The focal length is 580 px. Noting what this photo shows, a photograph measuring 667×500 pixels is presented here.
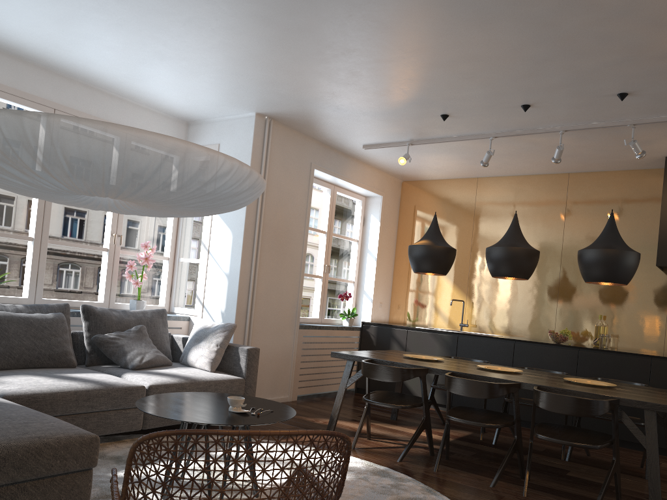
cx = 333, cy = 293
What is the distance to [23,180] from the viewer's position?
230cm

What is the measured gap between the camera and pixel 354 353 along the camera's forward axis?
4806 millimetres

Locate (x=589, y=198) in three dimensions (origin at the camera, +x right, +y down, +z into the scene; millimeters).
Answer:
(2808, -1045, 6326)

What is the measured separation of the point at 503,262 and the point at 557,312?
2.41m

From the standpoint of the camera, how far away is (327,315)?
53052 millimetres

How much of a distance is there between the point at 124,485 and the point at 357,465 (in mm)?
2472

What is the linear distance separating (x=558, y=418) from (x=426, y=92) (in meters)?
3.40

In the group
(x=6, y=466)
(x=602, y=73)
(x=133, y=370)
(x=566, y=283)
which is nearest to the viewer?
(x=6, y=466)

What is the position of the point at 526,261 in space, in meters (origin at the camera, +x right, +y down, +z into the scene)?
(1.47, -0.24, 4.37)

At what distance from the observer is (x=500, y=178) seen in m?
6.92

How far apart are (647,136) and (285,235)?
3.42 metres

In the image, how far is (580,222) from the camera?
6362 mm

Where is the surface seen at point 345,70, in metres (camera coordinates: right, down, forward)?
(0.09, -1.63, 4.22)

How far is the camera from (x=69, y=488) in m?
2.47

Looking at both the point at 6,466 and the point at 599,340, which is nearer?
the point at 6,466

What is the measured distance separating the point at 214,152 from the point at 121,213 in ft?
3.18

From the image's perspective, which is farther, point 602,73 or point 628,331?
point 628,331

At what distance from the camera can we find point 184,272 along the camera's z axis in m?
31.5

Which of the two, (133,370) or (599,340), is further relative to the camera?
(599,340)

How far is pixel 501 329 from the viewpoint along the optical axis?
22.3 feet

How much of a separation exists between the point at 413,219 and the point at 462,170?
3.32 ft

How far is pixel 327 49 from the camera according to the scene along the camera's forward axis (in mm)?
3888

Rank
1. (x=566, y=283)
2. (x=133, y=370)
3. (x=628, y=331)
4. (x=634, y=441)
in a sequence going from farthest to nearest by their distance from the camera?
(x=566, y=283)
(x=628, y=331)
(x=634, y=441)
(x=133, y=370)
